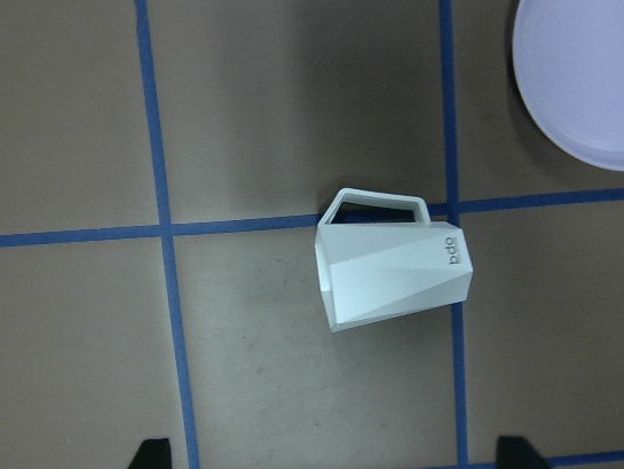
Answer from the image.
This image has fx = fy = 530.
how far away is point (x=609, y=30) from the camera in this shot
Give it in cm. 43.2
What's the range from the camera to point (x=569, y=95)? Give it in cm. 43.5
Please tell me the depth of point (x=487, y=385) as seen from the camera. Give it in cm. 47.3
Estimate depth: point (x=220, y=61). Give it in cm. 42.5
